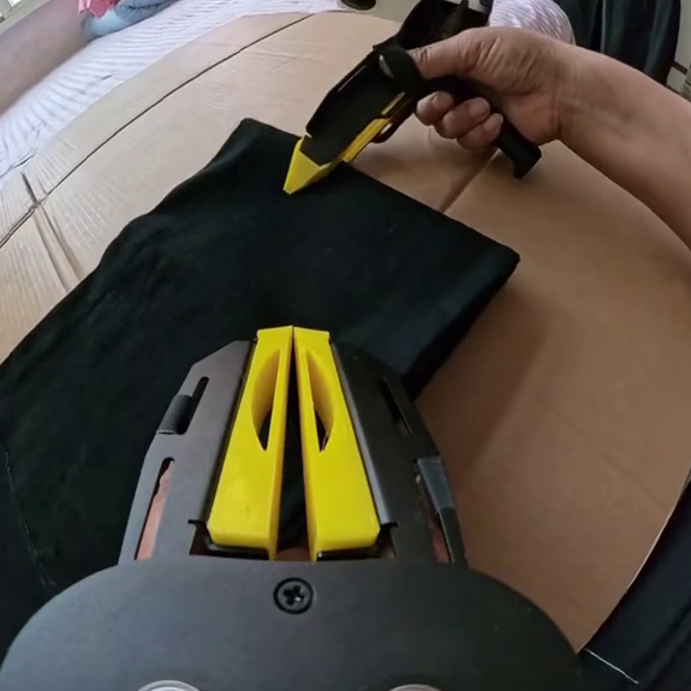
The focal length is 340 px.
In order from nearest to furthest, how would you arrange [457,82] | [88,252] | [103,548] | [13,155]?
[103,548]
[457,82]
[88,252]
[13,155]

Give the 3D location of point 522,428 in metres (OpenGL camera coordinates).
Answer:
(0.125, -0.057, -0.221)

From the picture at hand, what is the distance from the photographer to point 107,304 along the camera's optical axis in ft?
0.850

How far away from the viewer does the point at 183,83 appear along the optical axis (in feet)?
1.667

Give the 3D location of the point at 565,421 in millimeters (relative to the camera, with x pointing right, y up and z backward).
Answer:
(162, -54, -220)

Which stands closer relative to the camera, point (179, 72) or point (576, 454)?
point (576, 454)

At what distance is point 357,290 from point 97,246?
0.331 m

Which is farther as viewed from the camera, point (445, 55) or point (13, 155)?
point (13, 155)

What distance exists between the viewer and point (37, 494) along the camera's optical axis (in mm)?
203

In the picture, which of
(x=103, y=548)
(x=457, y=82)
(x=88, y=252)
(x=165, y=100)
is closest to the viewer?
(x=103, y=548)

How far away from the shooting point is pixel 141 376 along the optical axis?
0.232 metres

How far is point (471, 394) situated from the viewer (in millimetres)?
233

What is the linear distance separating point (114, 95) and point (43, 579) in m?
0.985

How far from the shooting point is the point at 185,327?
0.239 metres

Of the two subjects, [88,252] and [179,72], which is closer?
[88,252]

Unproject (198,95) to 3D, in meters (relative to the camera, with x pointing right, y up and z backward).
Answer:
(-0.243, 0.449, -0.465)

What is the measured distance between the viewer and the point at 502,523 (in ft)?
0.655

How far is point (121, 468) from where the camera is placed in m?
0.210

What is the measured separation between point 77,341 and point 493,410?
35.7 cm

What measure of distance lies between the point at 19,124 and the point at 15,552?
68.67 inches

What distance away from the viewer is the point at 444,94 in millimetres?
238

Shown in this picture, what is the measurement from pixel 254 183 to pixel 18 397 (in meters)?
0.330

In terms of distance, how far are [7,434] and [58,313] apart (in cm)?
14.3
